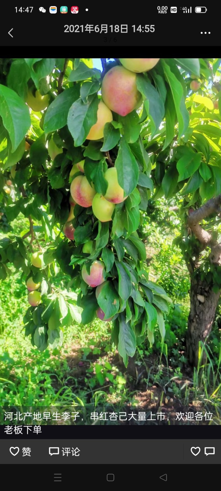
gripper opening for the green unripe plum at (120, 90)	0.039 metres
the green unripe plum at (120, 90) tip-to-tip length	0.055 metres
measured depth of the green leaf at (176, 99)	0.377 metres
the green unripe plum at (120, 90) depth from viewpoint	0.386 metres
